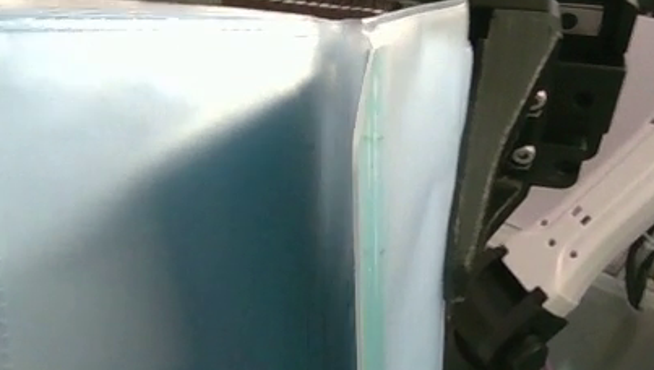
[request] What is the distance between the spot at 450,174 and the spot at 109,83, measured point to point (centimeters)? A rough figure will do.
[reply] 10
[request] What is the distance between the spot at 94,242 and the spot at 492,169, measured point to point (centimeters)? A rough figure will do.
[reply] 11
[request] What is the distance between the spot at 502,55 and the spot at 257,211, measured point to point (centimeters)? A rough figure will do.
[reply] 11
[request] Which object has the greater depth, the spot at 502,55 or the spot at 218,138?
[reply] spot at 502,55
